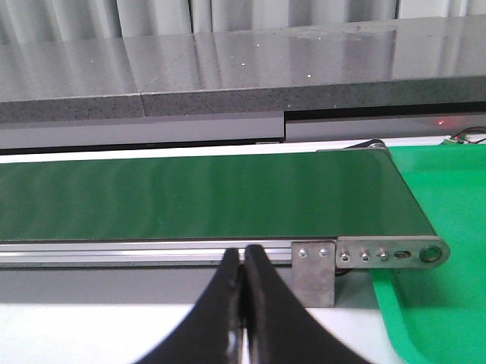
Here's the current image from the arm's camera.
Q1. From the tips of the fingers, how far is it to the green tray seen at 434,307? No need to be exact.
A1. Approximately 0.25 m.

